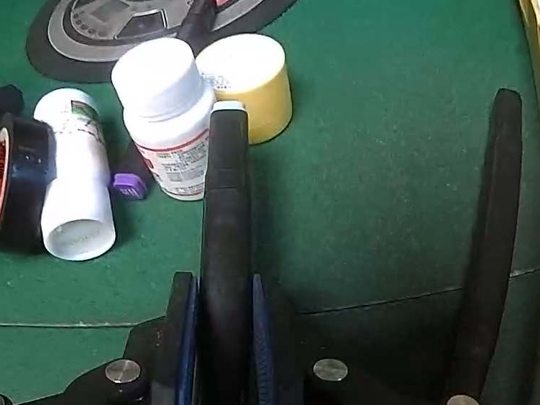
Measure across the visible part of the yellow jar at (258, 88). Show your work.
Real size ≈ 4.8 cm
Opposite edges: (228, 37), (284, 130)
Apparent size = sqrt((284 - 228)^2 + (130 - 37)^2) = 109 px
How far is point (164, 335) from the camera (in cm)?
9.2
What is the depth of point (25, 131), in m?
0.168
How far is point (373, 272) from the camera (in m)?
0.147
